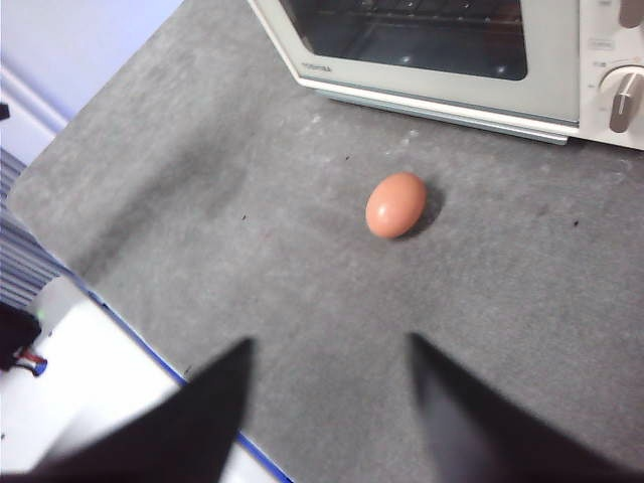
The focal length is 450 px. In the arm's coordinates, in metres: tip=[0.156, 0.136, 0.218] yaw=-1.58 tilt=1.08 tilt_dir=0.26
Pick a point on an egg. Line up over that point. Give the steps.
Egg: pixel (396, 201)
Spot straight below the gripper: (479, 477)
Error right in the picture ≈ -0.018 m
Error up in the picture ≈ 0.184 m
Picture right, in the arm's axes = (cos(yaw), sin(yaw)) = (cos(-1.58), sin(-1.58)) = (-0.009, -1.000)
Picture up, in the arm's axes = (-sin(yaw), cos(yaw)) = (1.000, -0.009)
Move = error right * picture right + error up * picture up = -0.018 * (-0.009, -1.000) + 0.184 * (1.000, -0.009) = (0.184, 0.016) m
Goal = tip + move = (0.156, 0.136) + (0.184, 0.016) = (0.340, 0.152) m
Length of the move = sqrt(0.184^2 + 0.016^2) = 0.185 m
Lined up already (within 0.02 m)? 0.185 >= 0.02, so no
